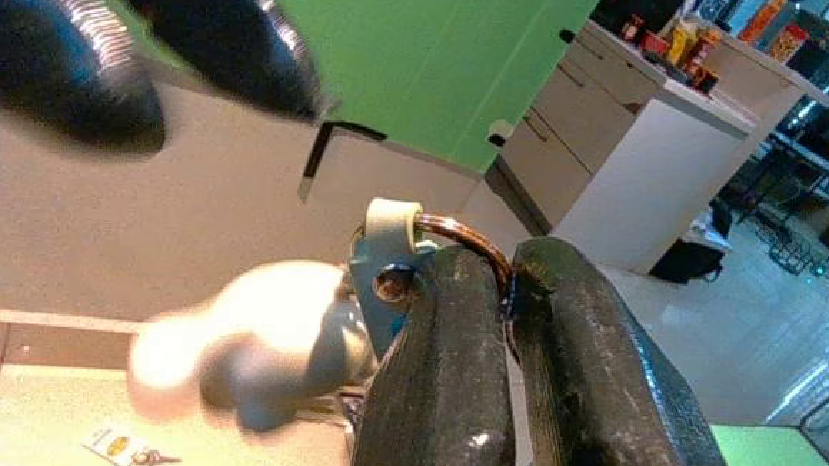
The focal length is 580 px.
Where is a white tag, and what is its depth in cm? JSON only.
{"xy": [112, 440], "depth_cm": 86.5}
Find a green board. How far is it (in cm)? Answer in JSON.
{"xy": [436, 43], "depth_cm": 81.3}
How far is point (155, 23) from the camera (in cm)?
15.2
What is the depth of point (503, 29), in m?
0.831
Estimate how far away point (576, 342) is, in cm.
6.8
